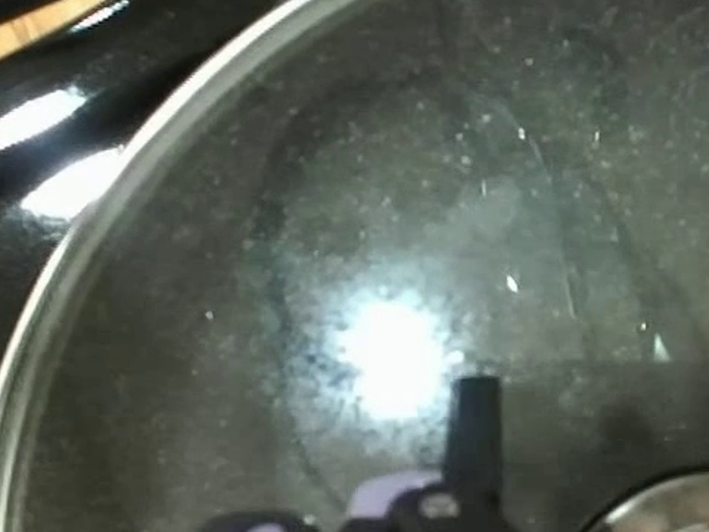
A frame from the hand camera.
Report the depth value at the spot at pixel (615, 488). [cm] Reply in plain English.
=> About 25.2 centimeters.
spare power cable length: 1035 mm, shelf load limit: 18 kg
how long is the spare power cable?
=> 1035 mm
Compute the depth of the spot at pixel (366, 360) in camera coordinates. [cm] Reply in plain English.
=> Maybe 25.3 centimeters.
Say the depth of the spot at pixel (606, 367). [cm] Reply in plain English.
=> I'd say 25.4 centimeters.
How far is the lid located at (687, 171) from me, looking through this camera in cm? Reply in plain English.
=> It's 24.2 centimeters away.
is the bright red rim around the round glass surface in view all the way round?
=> The rim is silver, not red, and only part of it shows.
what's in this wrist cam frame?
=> A close-up of a round, dark see-through surface with a metal rim, probably a glass lid, with a bright glare spot and dark and purple gripper parts at the bottom edge.
